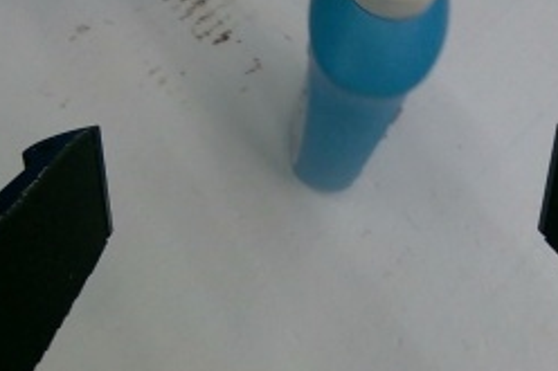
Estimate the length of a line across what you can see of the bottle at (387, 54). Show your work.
True span ≈ 4.5 cm
Edges: (310, 48), (435, 59)
Span in the image = sqrt((435 - 310)^2 + (59 - 48)^2) = 125 px
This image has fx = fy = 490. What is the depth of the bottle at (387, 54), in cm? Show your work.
Depth = focal length * true span / span in the image = 490 * 4.5 / 125 = 17.6 cm
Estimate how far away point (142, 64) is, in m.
0.345
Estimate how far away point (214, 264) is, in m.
0.297
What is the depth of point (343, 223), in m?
0.308
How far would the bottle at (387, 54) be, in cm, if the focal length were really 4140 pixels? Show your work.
Depth = focal length * true span / span in the image = 4140 * 4.5 / 125 = 149.0 cm
